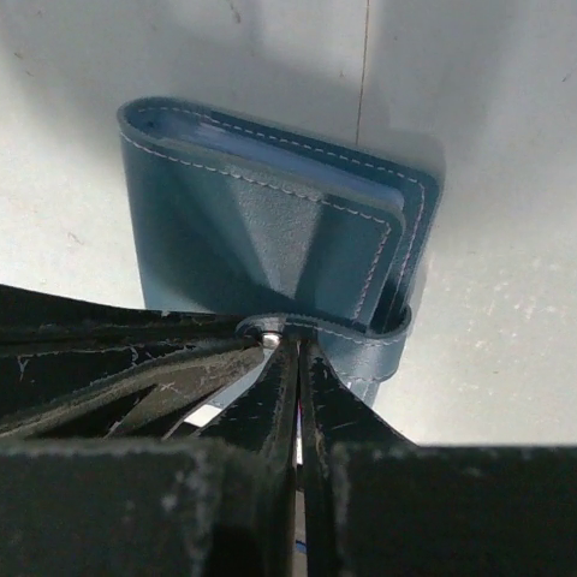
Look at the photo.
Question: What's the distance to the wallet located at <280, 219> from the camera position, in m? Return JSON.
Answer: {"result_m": 0.120}

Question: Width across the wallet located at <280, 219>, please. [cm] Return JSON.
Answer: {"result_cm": 5.2}

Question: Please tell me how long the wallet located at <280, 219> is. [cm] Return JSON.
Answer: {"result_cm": 7.7}

